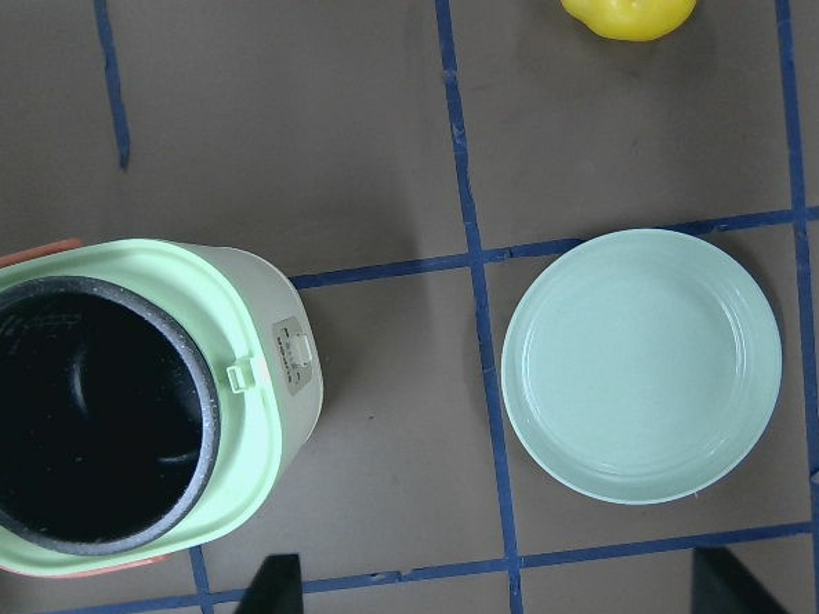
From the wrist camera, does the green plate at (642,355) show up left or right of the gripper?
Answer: That's right.
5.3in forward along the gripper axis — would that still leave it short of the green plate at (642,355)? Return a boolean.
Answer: true
